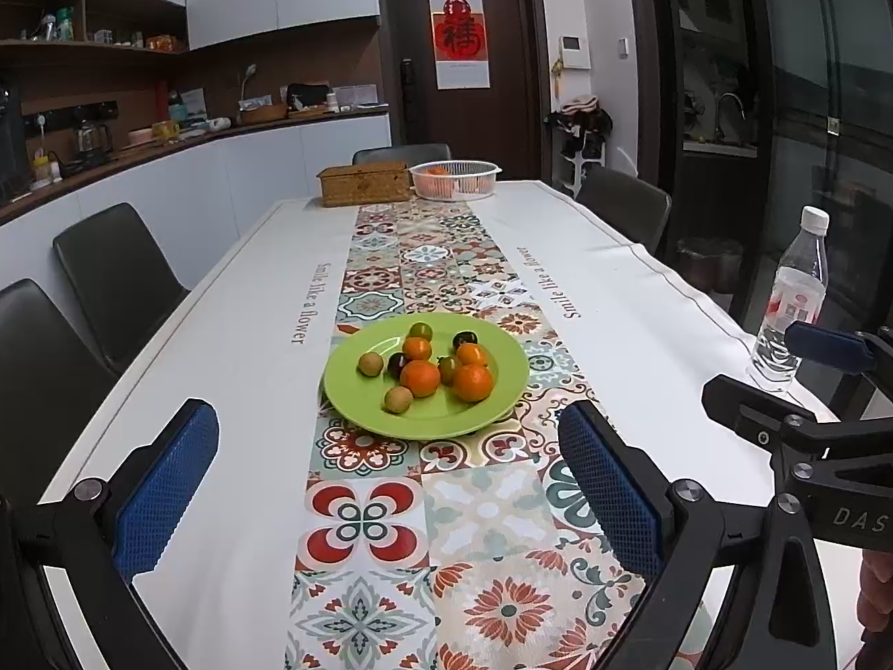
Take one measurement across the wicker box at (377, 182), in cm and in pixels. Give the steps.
True size: about 24.9 cm
Edges: (322, 188), (409, 180)
Size in the image = sqrt((409 - 322)^2 + (188 - 180)^2) = 87 px
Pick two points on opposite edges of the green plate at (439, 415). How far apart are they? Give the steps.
True size: about 21.5 cm
Edges: (323, 376), (528, 376)
Size in the image = 528 - 323 = 205 px
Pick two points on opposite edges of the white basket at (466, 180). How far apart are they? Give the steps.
True size: about 23.3 cm
Edges: (413, 180), (495, 180)
Size in the image = 495 - 413 = 82 px
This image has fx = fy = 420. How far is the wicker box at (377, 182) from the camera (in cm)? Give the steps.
Distance from the camera = focal length * true size / size in the image = 420 * 24.9 / 87 = 120.2 cm
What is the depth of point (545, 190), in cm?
116.6
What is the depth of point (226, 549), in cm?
26.3
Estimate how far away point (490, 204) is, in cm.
105.9
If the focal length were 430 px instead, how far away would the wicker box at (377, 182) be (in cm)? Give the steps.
Distance from the camera = focal length * true size / size in the image = 430 * 24.9 / 87 = 123.1 cm
